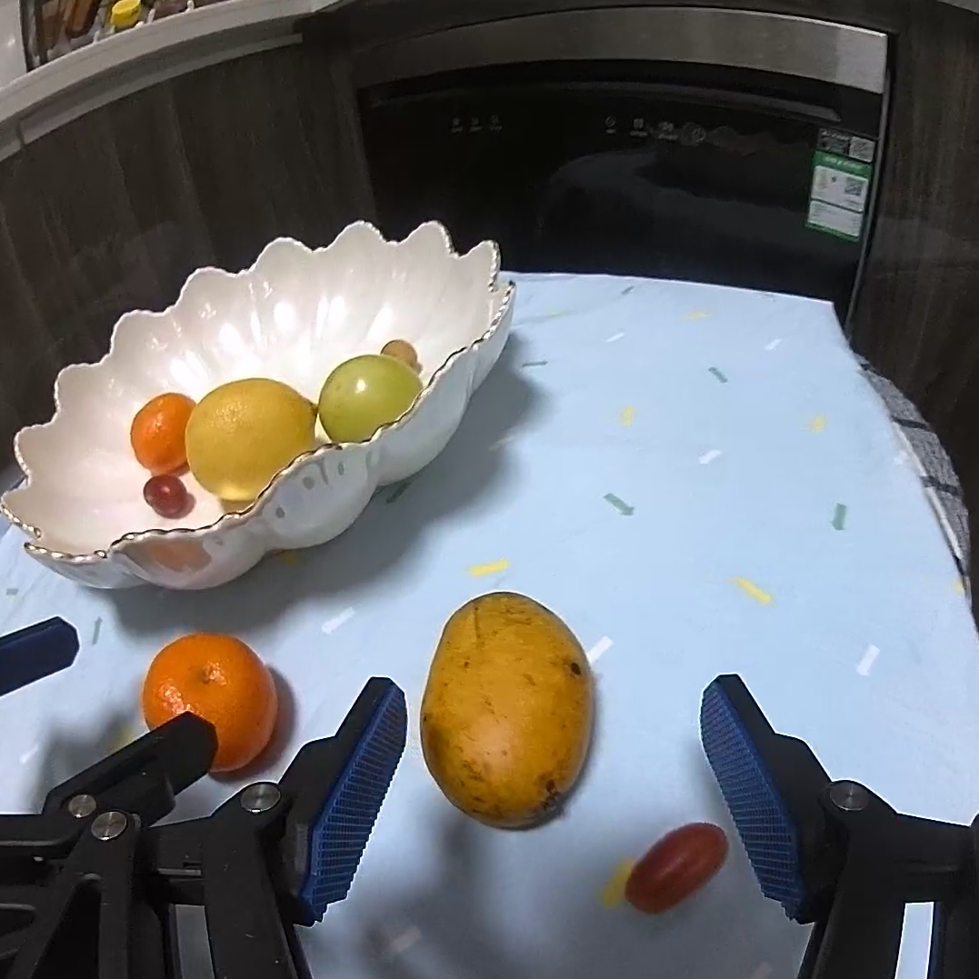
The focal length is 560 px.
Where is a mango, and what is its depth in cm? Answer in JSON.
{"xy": [506, 721], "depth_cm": 13.5}
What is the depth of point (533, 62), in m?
0.371
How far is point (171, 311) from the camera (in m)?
0.292
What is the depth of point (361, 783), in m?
0.089
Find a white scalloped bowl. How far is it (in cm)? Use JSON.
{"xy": [284, 319], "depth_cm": 32.0}
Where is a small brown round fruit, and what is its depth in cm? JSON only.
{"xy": [163, 491], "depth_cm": 22.5}
